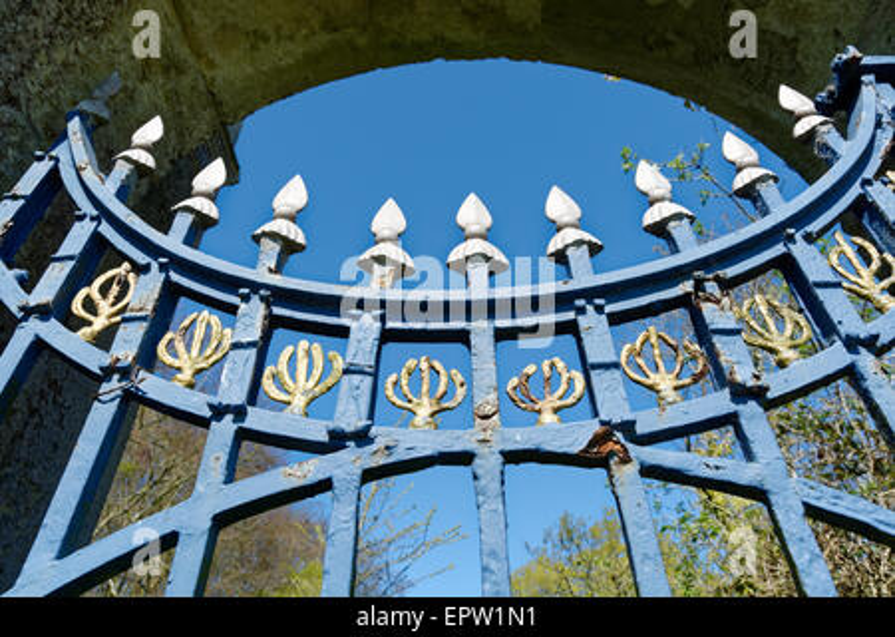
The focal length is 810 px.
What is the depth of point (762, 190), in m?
1.306
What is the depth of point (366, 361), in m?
1.158
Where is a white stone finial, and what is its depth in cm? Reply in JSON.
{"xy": [386, 247], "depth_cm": 129.9}
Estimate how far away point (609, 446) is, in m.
1.048
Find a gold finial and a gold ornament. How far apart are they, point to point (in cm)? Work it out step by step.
Gold finial: pixel (661, 373), depth ≈ 113.7 cm
Gold ornament: pixel (549, 397), depth ≈ 113.4 cm
Difference across the image ≈ 16.1 cm
Depth difference = 113.7 - 113.4 = 0.3 cm
Straight-line distance = sqrt(difference across the image^2 + depth difference^2) = sqrt(16.1^2 + 0.3^2) = 16.1 cm
